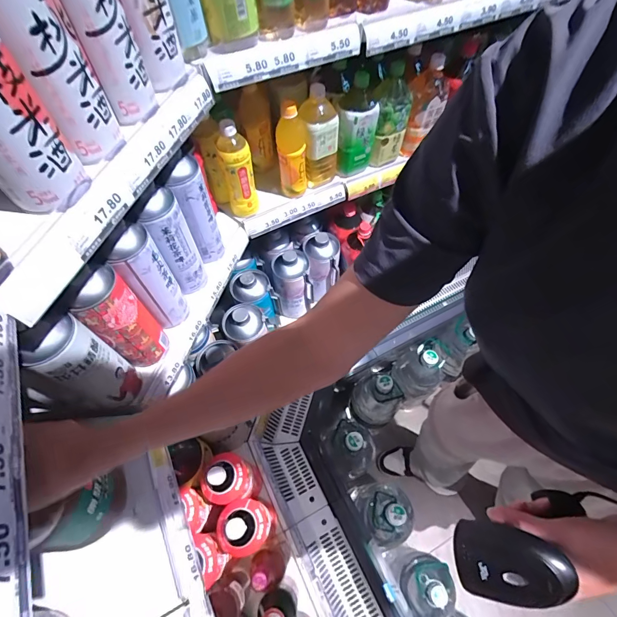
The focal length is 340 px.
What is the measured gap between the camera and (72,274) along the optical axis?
36.6 centimetres

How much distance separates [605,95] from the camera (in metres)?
0.167

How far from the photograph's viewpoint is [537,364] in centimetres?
35.2

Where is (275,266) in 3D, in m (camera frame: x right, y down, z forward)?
(-0.094, -0.123, 0.996)

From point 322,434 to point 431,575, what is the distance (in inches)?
17.26

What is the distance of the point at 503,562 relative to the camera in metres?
0.303

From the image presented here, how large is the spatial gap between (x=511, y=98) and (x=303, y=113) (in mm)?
586

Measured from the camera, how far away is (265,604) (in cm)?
64.6

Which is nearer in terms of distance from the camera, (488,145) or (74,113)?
(488,145)

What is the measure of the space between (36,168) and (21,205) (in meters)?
0.058

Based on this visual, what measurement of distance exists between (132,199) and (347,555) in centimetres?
98.8

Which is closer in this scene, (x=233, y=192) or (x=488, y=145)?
(x=488, y=145)

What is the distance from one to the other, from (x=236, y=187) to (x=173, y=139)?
10.16 inches

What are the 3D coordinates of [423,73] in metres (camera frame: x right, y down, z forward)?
(0.256, -0.522, 0.763)

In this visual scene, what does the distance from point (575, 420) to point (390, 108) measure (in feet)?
2.244

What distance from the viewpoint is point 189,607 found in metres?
0.449

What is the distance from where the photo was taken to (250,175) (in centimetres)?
71.1

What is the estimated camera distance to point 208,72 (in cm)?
50.6

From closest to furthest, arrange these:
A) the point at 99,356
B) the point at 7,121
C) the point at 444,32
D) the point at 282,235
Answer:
the point at 7,121 < the point at 99,356 < the point at 444,32 < the point at 282,235

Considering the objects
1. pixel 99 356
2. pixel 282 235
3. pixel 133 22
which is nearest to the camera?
pixel 133 22

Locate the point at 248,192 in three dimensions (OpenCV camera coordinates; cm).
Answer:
(-13.0, -24.9, 73.8)

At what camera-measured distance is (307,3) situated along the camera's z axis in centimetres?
54.7
